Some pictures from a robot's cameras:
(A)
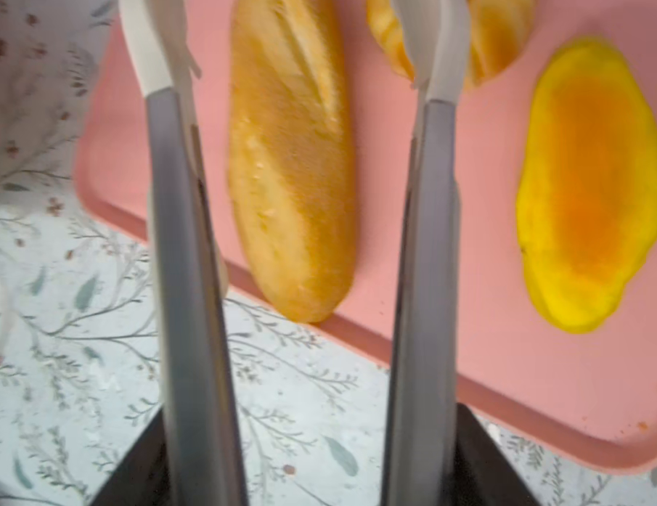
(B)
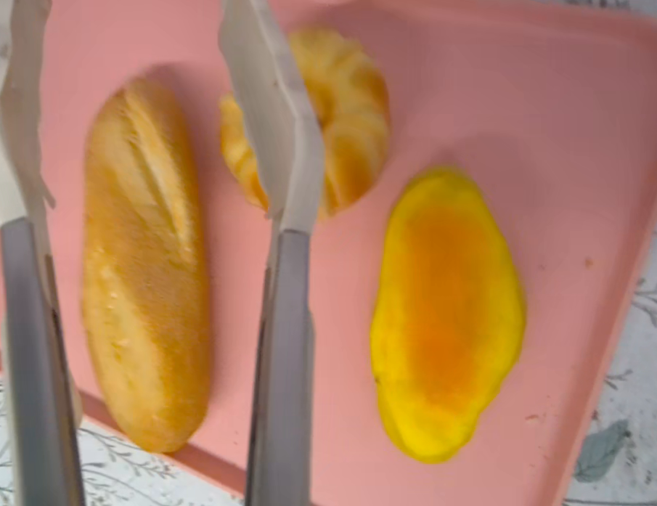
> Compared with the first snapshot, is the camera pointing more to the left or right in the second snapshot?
right
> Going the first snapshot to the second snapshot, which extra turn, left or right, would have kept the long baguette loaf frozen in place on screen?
left
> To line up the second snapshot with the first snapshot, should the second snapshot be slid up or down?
up
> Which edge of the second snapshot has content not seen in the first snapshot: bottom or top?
top
